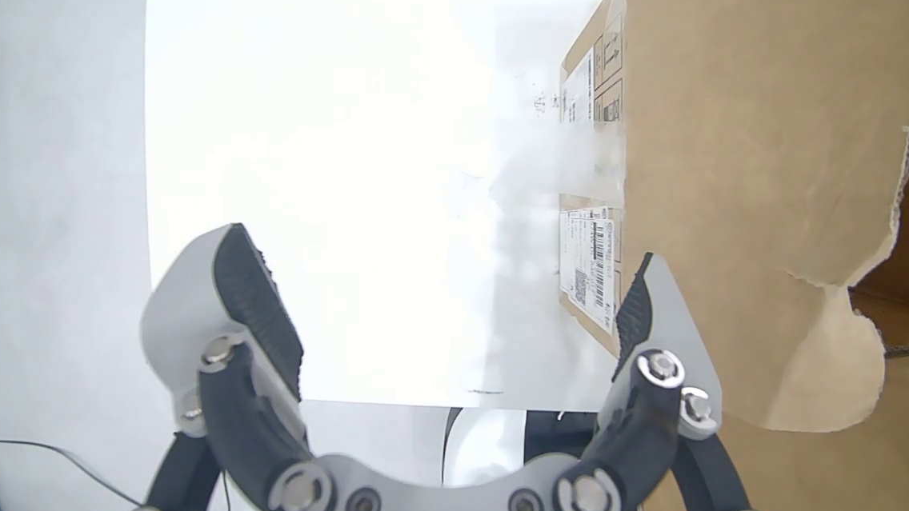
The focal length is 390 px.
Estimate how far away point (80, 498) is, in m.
1.067
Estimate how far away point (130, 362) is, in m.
1.034
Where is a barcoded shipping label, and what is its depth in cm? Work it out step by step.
Location: (587, 233)
Endpoints: (586, 209), (586, 314)
Apparent span = 314 - 209 = 105 px
Actual span: about 8.2 cm
Distance from the camera = focal length * actual span / apparent span = 390 * 8.2 / 105 = 30.5 cm
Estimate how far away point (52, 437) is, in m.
1.055
